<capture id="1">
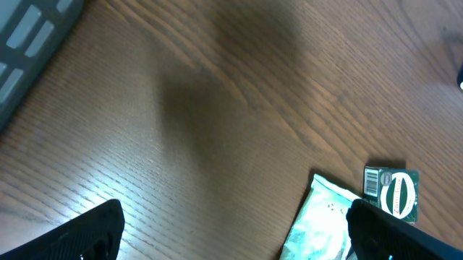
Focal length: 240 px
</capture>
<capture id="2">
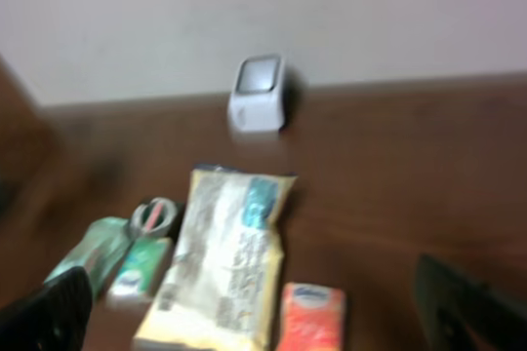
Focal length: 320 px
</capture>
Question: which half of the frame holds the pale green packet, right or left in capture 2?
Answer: left

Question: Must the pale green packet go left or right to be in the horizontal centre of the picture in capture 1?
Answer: left

